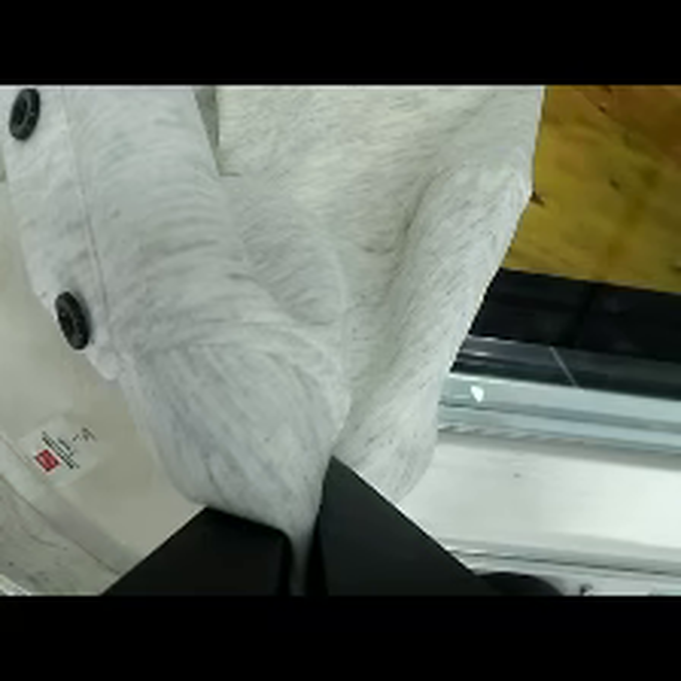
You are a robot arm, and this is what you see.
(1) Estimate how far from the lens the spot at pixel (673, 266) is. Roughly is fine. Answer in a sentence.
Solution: The estimated depth of the spot at pixel (673, 266) from the camera is 371 millimeters.
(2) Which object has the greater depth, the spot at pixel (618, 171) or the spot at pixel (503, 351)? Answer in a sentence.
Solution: Of the spot at pixel (618, 171) and the spot at pixel (503, 351), the one sitting further away is the spot at pixel (503, 351).
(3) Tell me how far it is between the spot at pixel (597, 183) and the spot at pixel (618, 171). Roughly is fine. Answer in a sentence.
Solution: In the real scene, the spot at pixel (597, 183) and the spot at pixel (618, 171) are separated by 11 millimeters, point to point.
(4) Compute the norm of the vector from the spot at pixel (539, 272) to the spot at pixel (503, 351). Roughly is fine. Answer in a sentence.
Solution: Between the spot at pixel (539, 272) and the spot at pixel (503, 351), the distance is 51 millimeters.
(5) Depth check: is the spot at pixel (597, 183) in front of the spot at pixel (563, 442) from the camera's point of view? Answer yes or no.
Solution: yes
